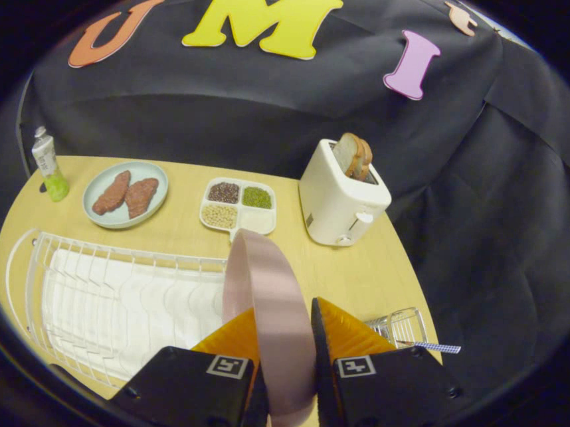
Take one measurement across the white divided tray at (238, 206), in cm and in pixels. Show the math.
Real span: about 17.3 cm
Edge pixels: (202, 203), (276, 216)
Span in pixels = sqrt((276 - 202)^2 + (216 - 203)^2) = 75 px
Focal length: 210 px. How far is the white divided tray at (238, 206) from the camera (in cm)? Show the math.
Distance = focal length * real span / span in pixels = 210 * 17.3 / 75 = 48.4 cm
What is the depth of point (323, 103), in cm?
52.6
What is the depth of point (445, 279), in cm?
74.0
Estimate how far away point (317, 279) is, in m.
0.408
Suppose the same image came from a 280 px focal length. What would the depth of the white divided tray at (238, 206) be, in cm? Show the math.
Distance = focal length * real span / span in pixels = 280 * 17.3 / 75 = 64.6 cm
